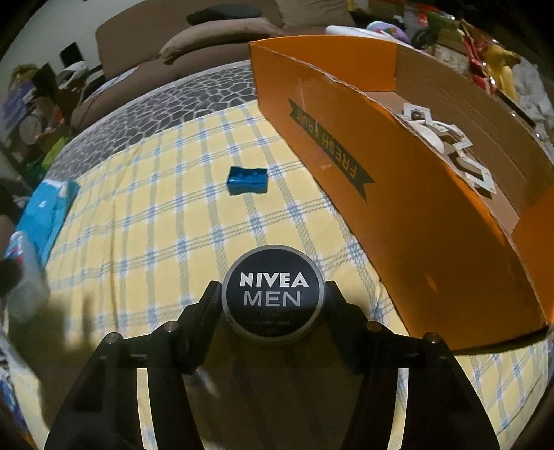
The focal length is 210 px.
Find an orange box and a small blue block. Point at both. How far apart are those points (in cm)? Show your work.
Orange box: pixel (439, 241), depth ≈ 6.3 cm
Small blue block: pixel (243, 180), depth ≈ 16.7 cm
Gap across the image ≈ 9.7 cm
Depth gap = 16.7 - 6.3 = 10.4 cm
Straight-line distance = √(gap across the image² + depth gap²) = √(9.7² + 10.4²) = 14.2 cm
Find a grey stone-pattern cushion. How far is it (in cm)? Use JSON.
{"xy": [191, 97], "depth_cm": 30.0}
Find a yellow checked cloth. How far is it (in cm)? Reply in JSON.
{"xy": [154, 225], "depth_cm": 16.2}
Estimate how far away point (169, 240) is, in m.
0.154
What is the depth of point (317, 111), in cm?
11.2
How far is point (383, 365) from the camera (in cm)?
5.2
